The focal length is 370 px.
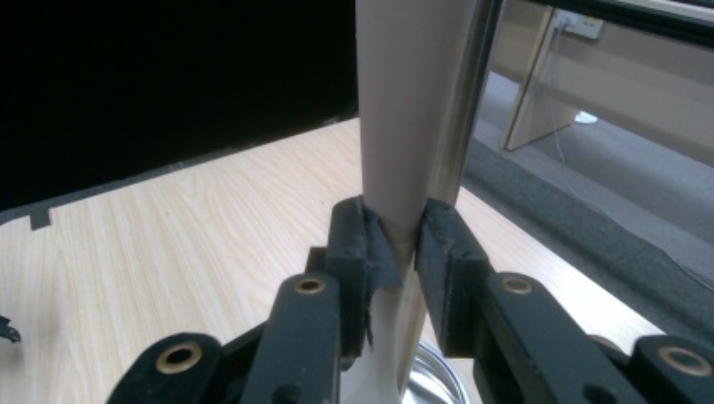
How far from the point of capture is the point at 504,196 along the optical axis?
171.7 cm

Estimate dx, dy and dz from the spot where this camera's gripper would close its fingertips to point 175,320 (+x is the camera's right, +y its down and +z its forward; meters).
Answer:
(-0.200, 0.119, 0.273)

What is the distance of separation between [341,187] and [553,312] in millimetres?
506

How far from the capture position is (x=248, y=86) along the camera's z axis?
0.615 m

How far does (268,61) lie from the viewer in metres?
0.612

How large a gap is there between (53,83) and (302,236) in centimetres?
39.0

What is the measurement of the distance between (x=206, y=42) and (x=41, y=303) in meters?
0.402

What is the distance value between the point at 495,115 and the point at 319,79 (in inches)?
74.08

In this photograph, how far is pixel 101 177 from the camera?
1.868 feet

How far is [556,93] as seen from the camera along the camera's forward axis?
1.674 meters

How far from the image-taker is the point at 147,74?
53.3 cm

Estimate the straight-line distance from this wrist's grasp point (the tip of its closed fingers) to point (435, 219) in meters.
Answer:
0.024

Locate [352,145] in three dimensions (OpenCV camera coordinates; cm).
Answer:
(-0.6, -10.0, 65.4)

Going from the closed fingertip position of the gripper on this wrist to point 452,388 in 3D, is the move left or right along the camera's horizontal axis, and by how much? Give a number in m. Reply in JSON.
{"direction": "right", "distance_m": 0.080}

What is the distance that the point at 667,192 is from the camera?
1781mm

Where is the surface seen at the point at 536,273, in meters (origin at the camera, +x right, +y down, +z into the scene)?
(0.224, 0.090, 0.454)

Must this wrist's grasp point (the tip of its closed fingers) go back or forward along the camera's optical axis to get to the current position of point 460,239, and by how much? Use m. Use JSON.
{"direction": "back", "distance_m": 0.031}

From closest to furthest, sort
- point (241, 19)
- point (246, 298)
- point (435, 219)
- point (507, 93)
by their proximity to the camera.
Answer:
point (435, 219) < point (246, 298) < point (241, 19) < point (507, 93)

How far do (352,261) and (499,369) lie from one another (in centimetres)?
3.5

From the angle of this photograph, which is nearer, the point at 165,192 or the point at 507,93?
the point at 165,192

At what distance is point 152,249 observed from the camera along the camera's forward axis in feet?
1.494

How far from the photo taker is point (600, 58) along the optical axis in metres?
1.475

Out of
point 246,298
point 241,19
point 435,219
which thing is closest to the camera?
point 435,219

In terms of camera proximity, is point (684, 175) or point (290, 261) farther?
point (684, 175)

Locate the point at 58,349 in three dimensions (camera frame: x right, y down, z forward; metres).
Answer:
(-0.293, 0.145, 0.357)

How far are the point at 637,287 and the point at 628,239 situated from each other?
0.842 feet

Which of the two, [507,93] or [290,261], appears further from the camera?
[507,93]
